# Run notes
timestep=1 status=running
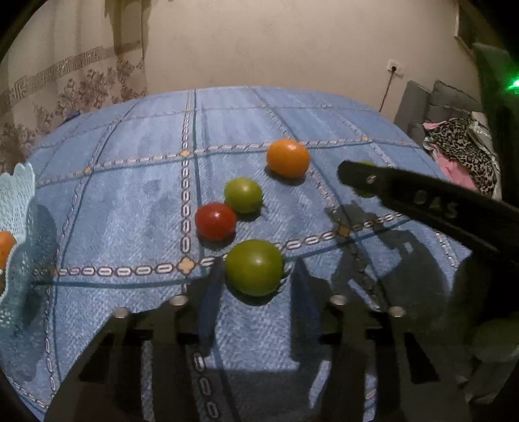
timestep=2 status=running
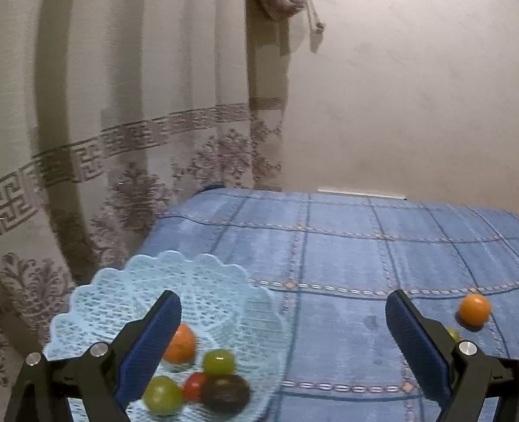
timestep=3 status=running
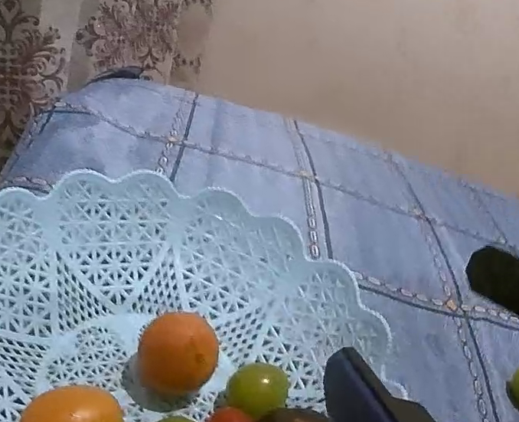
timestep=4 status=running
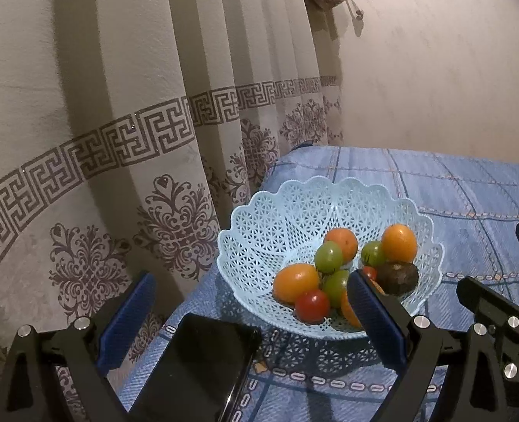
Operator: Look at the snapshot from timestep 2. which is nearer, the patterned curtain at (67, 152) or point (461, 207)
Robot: The patterned curtain at (67, 152).
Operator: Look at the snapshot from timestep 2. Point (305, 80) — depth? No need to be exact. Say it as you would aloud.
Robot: One hundred two centimetres.
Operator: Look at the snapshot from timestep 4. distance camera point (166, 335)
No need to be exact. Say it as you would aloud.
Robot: Nineteen centimetres.
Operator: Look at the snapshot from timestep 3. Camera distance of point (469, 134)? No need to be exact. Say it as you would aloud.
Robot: One hundred twenty-three centimetres.
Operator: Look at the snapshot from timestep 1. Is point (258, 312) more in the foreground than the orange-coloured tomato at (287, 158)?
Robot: Yes.
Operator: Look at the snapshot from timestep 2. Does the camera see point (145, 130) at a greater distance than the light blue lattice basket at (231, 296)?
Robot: Yes.
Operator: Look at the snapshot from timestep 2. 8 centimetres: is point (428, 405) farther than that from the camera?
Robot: Yes.
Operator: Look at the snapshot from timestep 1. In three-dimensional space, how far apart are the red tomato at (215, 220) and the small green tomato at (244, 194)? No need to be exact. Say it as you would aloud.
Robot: Three centimetres.
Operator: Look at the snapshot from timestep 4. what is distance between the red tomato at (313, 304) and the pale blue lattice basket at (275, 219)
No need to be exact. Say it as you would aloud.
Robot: Thirteen centimetres.
